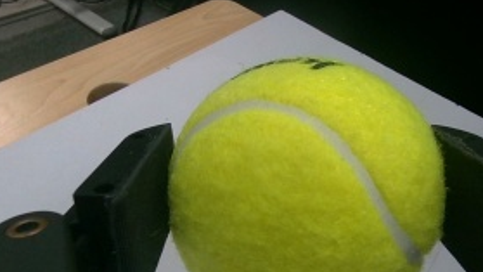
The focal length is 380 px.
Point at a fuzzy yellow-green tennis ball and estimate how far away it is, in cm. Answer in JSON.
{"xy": [302, 191], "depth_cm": 7.8}
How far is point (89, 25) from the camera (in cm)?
152.2
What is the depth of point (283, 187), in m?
0.079
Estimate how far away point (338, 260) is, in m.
0.080
